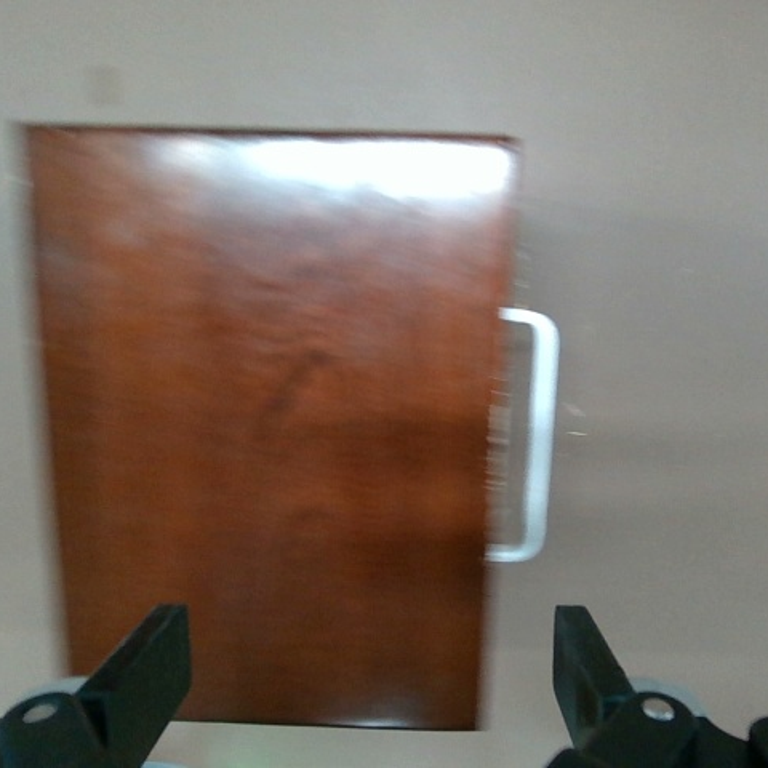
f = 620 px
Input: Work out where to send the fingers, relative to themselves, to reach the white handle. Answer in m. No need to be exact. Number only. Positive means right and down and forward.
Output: (+0.12, -0.08, +0.38)
